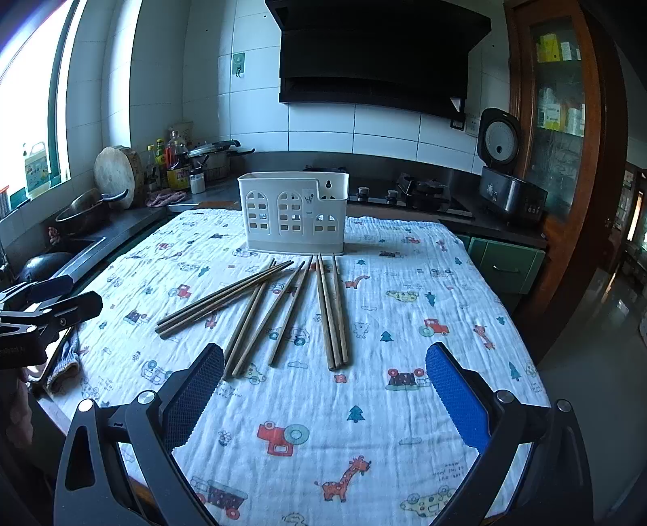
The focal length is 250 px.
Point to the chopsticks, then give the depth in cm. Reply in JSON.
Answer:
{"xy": [273, 307], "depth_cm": 32.8}

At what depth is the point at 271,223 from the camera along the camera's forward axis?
0.44m

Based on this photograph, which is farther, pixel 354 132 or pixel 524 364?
pixel 354 132

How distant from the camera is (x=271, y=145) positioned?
117.0 centimetres

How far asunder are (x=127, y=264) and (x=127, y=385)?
0.33 meters

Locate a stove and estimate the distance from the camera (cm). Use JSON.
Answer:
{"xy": [409, 194], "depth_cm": 92.3}

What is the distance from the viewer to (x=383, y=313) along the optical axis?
1.091 ft

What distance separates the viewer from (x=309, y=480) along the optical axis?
6.04 inches

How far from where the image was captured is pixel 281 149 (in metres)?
1.18

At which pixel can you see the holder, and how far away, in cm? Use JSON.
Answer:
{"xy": [293, 212], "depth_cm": 42.4}

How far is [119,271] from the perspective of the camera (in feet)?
1.30

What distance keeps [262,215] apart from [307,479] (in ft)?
1.33

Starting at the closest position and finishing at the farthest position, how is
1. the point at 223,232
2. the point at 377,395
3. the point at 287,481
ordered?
the point at 287,481
the point at 377,395
the point at 223,232

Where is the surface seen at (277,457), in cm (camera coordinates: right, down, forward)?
(-3.9, 15.6, 17.0)

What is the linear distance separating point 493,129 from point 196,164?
1432 mm

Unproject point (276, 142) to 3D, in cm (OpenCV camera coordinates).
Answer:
(-24.1, -69.6, 115.7)

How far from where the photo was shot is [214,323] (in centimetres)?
30.5

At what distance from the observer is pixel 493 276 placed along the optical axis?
0.80 metres

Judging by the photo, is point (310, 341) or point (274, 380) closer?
point (274, 380)

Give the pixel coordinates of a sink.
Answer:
(76, 247)

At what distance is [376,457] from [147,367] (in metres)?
0.27
